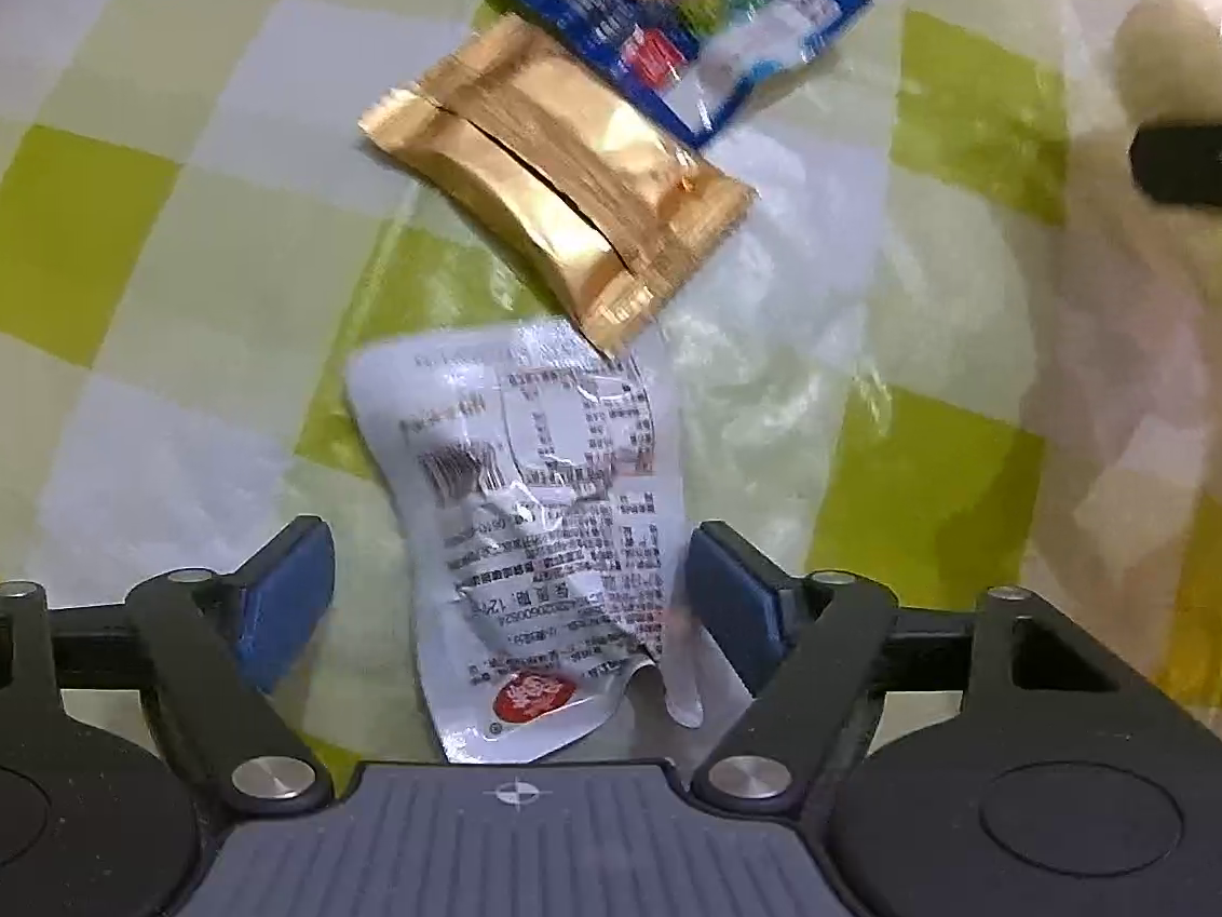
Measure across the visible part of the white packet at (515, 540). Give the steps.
Real size ≈ 5.6 cm
Edge pixels: (409, 559), (684, 512)
Size in pixels = √((684 − 409)² + (559 − 512)²) = 279 px
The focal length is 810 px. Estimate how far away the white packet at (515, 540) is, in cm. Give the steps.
Distance from the camera = focal length × real size ÷ size in pixels = 810 × 5.6 ÷ 279 = 16.3 cm
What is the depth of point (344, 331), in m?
0.17
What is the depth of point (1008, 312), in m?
0.17
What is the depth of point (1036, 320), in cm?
16.8
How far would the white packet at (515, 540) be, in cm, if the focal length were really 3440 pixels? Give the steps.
Distance from the camera = focal length × real size ÷ size in pixels = 3440 × 5.6 ÷ 279 = 69.0 cm
